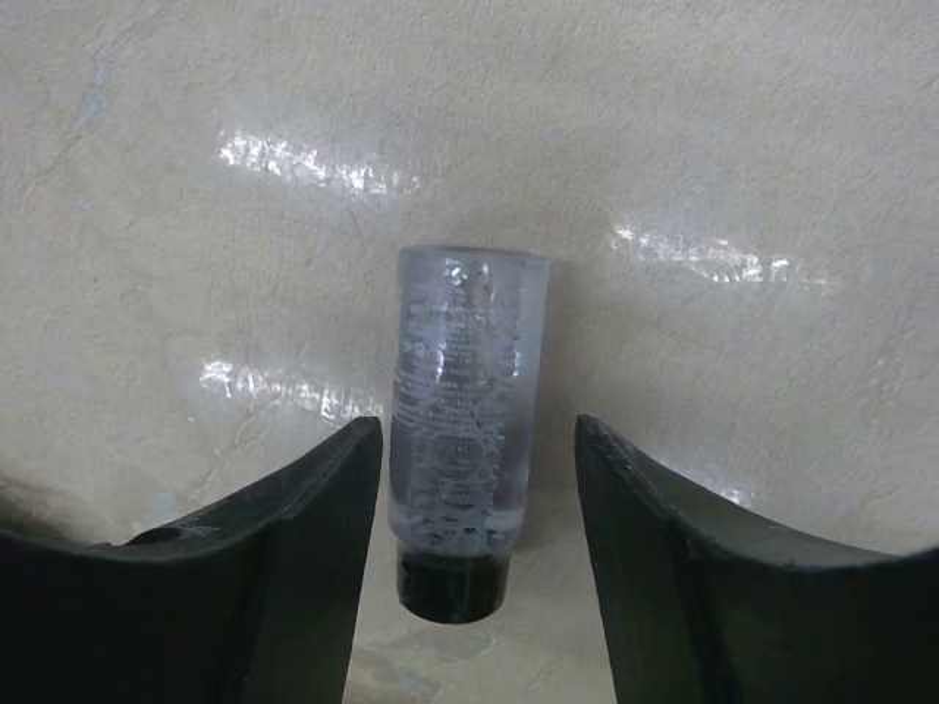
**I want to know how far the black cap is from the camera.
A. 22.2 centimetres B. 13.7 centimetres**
B

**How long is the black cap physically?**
2.6 centimetres

